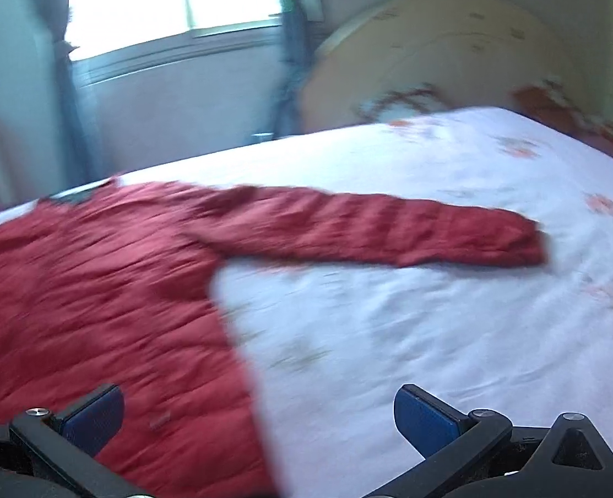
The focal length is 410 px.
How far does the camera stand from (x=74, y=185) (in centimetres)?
135.8

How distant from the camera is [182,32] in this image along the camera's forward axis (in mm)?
1429

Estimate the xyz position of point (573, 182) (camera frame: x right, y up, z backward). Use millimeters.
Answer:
(455, 124, -588)

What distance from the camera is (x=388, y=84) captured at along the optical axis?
1.678 meters

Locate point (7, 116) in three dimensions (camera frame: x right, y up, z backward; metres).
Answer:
(-1.158, 0.567, -1.259)

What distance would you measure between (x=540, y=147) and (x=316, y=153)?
0.450m

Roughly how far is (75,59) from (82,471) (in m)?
1.541

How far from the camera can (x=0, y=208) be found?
1367mm

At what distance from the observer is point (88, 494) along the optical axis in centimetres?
5.3

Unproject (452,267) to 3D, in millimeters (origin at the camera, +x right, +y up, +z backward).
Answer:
(163, -18, -441)

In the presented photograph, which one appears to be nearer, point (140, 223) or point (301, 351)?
point (301, 351)

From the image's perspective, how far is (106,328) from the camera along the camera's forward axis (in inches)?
15.64

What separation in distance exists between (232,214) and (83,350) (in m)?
0.303

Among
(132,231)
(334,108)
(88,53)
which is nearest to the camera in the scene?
(132,231)

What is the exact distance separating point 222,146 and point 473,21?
1.313 metres

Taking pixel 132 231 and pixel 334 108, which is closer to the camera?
pixel 132 231

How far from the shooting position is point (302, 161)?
2.417 ft

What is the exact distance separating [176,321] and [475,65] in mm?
1887

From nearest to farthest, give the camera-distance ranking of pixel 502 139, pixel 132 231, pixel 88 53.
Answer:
pixel 132 231, pixel 502 139, pixel 88 53

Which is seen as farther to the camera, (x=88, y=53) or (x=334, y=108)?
(x=334, y=108)

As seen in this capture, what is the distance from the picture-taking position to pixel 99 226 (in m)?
0.602

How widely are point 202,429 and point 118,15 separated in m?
1.629

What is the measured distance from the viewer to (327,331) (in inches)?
15.22
